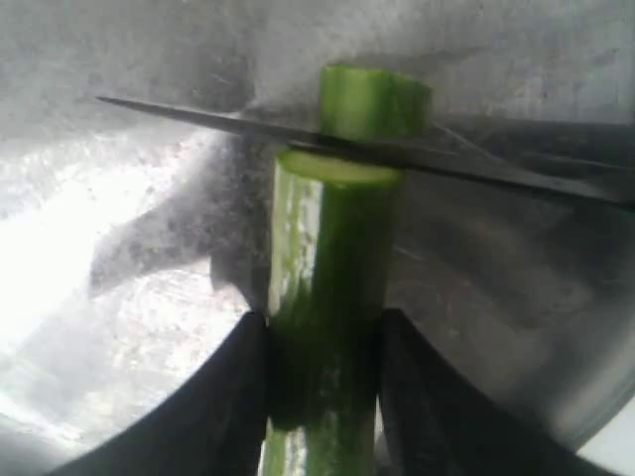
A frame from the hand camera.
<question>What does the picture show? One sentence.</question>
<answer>A thin dark blade lies across a green vegetable on a shiny grey surface, between a long piece and a short one.</answer>
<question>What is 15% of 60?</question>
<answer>It's 9</answer>
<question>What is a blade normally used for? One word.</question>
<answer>Cutting</answer>
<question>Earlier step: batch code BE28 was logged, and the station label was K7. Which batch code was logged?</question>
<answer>BE28</answer>
<question>How far away from the viewer does the point at 120,248 sit, in metres? Round it. Just the number.</question>
<answer>0.13</answer>
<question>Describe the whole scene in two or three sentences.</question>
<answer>A long green vegetable lies on a shiny grey metallic surface, with a short piece at its far end. A thin dark blade crosses between the two pieces. Two dark gripper fingers are at the bottom of the view, on either side of the longer piece.</answer>
